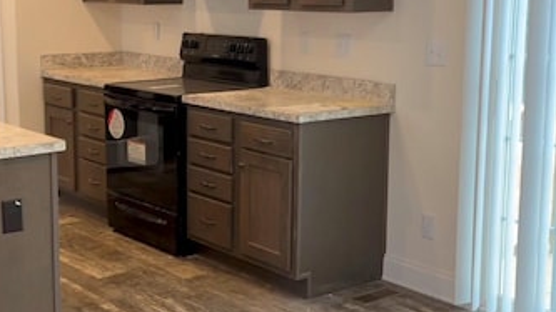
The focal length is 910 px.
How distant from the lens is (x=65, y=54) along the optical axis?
6289 millimetres

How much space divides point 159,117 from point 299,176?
1.07 meters

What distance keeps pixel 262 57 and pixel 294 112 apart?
107 centimetres

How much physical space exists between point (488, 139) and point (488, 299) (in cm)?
72

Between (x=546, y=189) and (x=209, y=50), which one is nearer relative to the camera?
(x=546, y=189)

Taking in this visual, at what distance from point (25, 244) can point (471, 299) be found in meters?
2.05

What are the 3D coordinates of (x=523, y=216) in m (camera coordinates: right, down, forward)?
(1.03, 0.25, 3.88)

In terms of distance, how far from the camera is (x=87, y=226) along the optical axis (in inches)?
221

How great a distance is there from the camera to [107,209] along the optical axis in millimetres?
5608

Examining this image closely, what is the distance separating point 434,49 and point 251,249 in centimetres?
131

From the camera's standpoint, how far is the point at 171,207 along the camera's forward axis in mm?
4945

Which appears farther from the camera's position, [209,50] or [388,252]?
[209,50]

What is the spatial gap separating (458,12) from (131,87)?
196 centimetres

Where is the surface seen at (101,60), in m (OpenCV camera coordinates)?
(-1.27, -0.68, 6.44)

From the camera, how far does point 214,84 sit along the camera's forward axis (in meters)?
5.35

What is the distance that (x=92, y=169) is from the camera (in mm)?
5731

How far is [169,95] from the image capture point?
4.86m

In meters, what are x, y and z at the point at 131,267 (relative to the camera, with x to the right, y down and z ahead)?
(-0.78, 0.59, 4.77)

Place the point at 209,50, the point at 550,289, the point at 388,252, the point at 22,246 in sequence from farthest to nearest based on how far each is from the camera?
the point at 209,50, the point at 388,252, the point at 550,289, the point at 22,246

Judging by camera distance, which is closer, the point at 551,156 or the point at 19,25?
the point at 551,156

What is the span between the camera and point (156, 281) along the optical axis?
4.56m

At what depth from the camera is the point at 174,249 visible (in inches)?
195

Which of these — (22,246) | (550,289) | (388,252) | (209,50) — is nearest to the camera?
(22,246)
